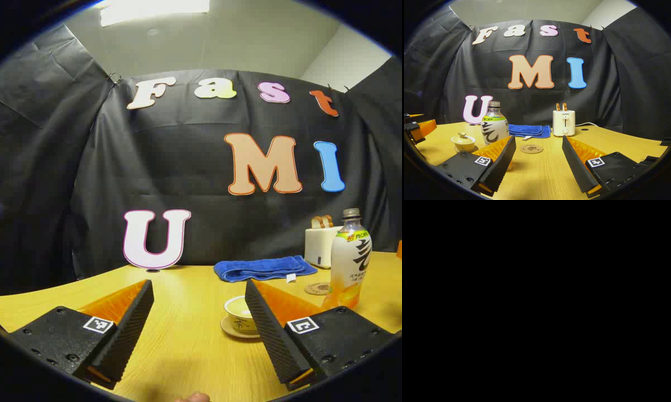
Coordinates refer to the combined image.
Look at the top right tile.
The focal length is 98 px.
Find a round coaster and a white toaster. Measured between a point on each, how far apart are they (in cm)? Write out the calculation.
Round coaster: pixel (531, 148), depth ≈ 34.2 cm
White toaster: pixel (564, 122), depth ≈ 49.8 cm
Difference in the image plane ≈ 17.8 cm
Depth difference = 49.8 − 34.2 = 15.6 cm
Straight-line distance = √(difference in the image plane² + depth difference²) = √(17.8² + 15.6²) = 23.7 cm
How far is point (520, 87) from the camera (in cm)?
77.0
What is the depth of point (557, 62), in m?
0.793
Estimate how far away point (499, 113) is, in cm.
19.5
